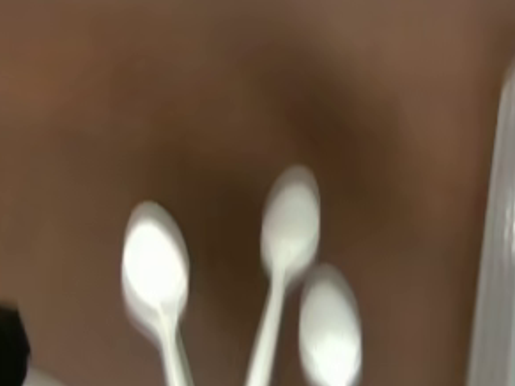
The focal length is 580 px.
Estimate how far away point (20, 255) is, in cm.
35.2
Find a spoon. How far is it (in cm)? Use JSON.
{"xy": [291, 222], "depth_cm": 37.3}
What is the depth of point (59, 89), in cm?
40.6
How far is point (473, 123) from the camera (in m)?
0.427
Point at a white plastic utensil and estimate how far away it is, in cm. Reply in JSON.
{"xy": [330, 316], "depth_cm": 35.1}
